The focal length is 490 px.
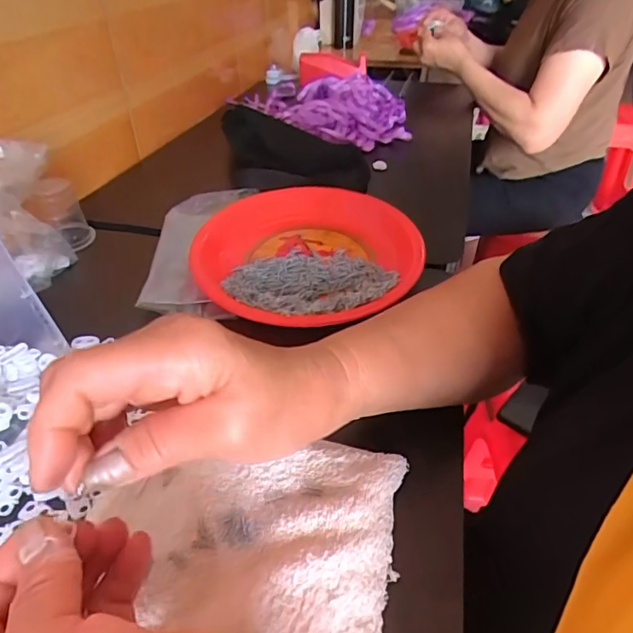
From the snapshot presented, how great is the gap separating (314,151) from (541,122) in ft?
1.763

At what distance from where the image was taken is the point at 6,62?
0.648m

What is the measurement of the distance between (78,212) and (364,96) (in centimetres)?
56.1

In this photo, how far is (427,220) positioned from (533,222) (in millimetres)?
413

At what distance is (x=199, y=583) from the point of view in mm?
252

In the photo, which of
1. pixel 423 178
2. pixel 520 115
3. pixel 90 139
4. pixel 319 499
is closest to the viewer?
pixel 319 499

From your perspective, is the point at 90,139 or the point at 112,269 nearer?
the point at 112,269

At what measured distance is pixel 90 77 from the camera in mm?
718

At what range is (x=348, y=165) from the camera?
59.2 centimetres

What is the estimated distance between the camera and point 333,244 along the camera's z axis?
535 millimetres

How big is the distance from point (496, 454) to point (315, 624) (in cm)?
43.5

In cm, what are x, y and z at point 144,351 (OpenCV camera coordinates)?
(-6.7, 1.3, 19.0)

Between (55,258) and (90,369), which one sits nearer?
(90,369)

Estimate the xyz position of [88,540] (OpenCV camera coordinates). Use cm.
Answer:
(-10.0, 9.8, 21.5)

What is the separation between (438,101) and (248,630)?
1.130m

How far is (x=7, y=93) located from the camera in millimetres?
691

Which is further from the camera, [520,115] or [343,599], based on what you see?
[520,115]

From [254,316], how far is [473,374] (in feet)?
0.630

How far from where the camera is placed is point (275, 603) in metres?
0.238

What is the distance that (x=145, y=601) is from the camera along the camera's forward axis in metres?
0.245

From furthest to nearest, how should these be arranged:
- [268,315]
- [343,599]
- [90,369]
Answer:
[268,315]
[343,599]
[90,369]

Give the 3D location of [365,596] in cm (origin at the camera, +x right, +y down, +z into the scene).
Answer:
(2.4, 14.0, 24.4)

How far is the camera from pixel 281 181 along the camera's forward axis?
59.4 centimetres
